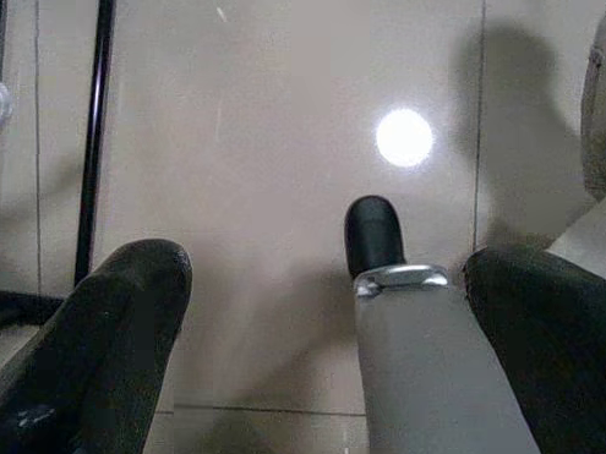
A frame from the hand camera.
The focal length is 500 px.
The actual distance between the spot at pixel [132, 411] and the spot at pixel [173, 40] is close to 61.1 centimeters.
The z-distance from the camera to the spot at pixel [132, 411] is 7.3 centimeters.
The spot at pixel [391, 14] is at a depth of 60.2 centimeters.
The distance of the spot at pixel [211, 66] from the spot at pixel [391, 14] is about 23.1 centimeters.
